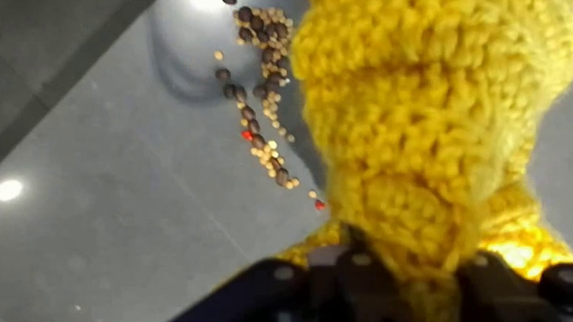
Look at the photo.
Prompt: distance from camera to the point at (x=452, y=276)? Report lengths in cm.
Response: ~12.4cm.

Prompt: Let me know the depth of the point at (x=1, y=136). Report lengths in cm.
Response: ~148.6cm.

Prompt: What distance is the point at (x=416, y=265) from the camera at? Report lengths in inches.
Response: ~4.9in.

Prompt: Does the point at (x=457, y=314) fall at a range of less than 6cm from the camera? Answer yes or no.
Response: No.

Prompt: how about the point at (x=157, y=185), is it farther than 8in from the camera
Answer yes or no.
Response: Yes.

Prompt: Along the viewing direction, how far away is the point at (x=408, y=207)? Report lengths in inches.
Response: ~4.8in.

